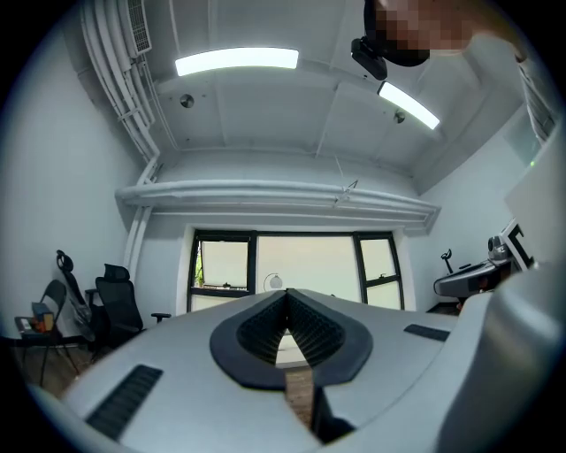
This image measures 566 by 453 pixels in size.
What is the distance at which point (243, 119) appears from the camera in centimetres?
169.4

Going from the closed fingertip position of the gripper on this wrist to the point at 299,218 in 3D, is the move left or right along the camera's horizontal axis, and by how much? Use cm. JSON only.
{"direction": "right", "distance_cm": 19.6}

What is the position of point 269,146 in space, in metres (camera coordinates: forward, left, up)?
(2.095, 0.263, 1.372)

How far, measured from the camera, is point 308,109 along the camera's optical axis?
159.3 centimetres

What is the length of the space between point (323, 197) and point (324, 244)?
2.693ft

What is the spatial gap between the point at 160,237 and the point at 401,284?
398.1cm

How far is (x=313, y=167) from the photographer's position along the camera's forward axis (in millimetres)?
2051

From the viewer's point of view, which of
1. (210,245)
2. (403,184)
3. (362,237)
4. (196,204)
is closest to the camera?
(196,204)

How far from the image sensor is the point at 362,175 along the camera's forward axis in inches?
84.54

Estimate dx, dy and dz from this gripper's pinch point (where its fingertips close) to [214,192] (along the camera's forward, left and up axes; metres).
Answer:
(1.284, 0.806, 0.435)

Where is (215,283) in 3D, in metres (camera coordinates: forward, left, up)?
(1.758, 1.024, -0.857)

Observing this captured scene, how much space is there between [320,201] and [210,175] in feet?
5.218

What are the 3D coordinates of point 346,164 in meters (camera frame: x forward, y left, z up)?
(2.206, -1.137, 1.141)

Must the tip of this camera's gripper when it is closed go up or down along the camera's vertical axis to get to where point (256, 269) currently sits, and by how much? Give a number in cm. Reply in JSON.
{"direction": "down", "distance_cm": 54.0}

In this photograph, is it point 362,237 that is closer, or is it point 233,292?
point 233,292

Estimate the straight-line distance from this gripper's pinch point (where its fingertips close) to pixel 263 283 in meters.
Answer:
1.817

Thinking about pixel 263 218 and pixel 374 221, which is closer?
pixel 263 218

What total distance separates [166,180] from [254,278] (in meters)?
1.996

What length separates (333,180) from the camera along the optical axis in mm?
1990

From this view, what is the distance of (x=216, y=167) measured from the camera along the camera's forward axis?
1814 millimetres

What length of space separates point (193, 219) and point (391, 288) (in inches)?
133.13

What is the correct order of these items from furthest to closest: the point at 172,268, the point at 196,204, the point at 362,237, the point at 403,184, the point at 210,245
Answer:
the point at 403,184 → the point at 362,237 → the point at 210,245 → the point at 196,204 → the point at 172,268

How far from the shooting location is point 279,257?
190.4cm

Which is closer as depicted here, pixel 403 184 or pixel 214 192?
pixel 214 192

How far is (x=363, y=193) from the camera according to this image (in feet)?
4.803

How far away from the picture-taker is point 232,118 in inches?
64.89

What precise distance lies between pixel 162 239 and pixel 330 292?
2499mm
